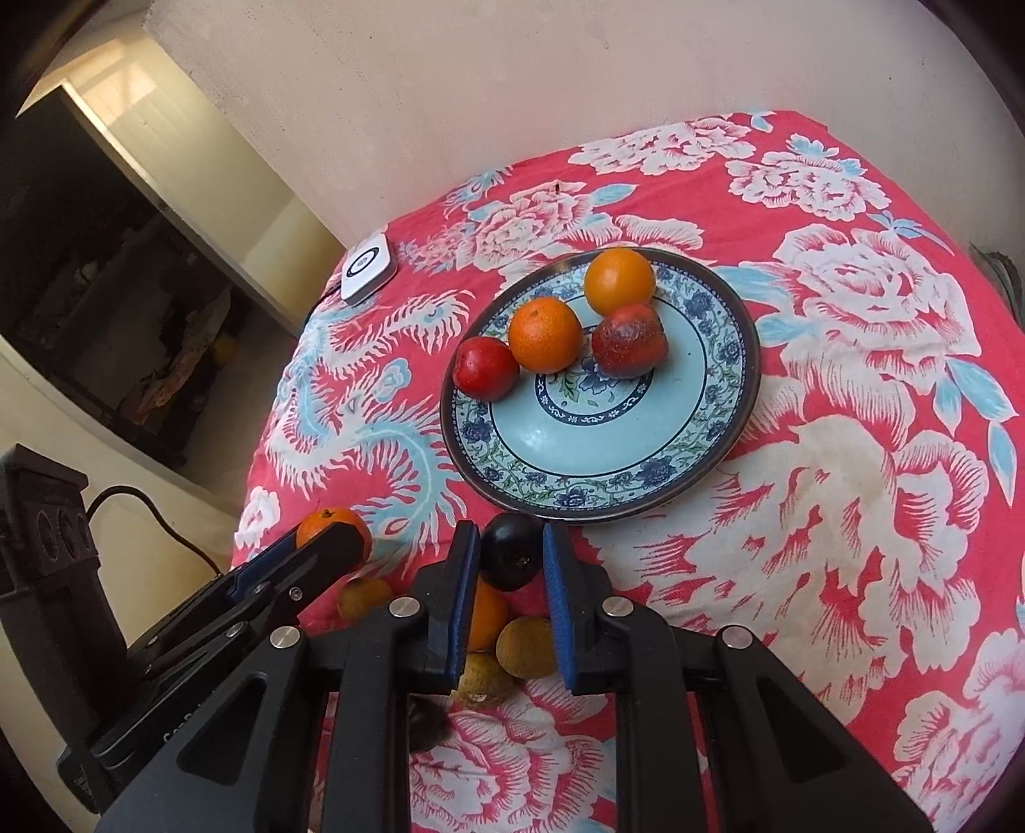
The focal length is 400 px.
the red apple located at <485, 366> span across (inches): 1.2
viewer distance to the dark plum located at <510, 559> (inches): 4.6
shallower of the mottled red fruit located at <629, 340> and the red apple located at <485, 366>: mottled red fruit
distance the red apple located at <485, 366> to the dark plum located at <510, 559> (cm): 9.0
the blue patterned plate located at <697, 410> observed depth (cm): 14.4
